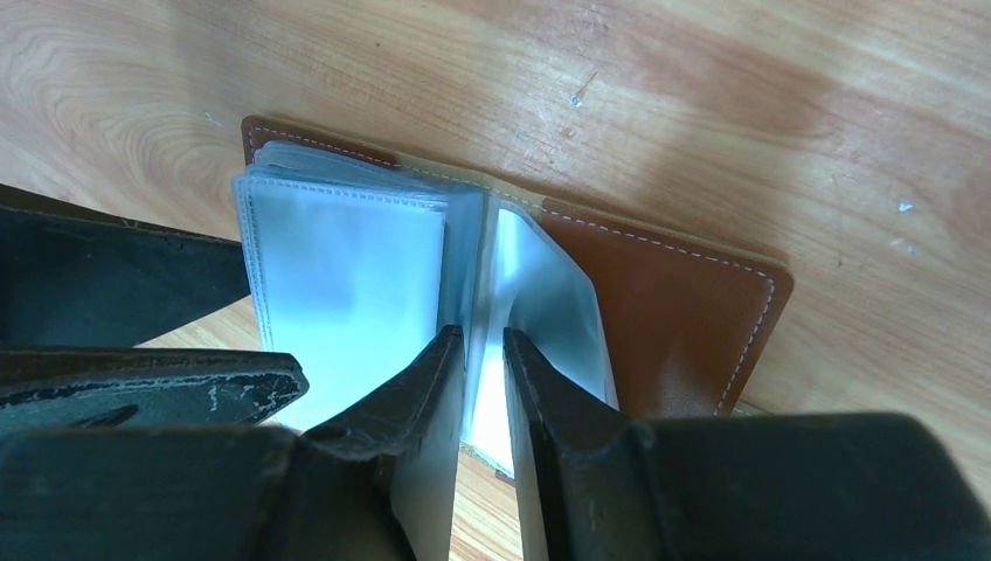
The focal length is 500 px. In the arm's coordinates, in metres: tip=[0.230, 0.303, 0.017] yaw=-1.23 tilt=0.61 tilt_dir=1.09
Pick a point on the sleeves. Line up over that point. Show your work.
Sleeves: pixel (339, 292)
Where the gripper would land: (470, 338)
Error right in the image ~ -0.034 m
Error up in the image ~ 0.014 m
Image right, in the arm's axes = (cos(yaw), sin(yaw)) = (cos(-1.23), sin(-1.23)) = (0.334, -0.942)
Image up, in the arm's axes = (-sin(yaw), cos(yaw)) = (0.942, 0.334)
Move = error right * image right + error up * image up = -0.034 * (0.334, -0.942) + 0.014 * (0.942, 0.334) = (0.002, 0.037) m
Target = tip + move = (0.230, 0.303) + (0.002, 0.037) = (0.232, 0.340) m
Length of the move = sqrt(0.002**2 + 0.037**2) = 0.037 m
Lined up to begin with (within 0.02 m)? 0.037 >= 0.02, so no
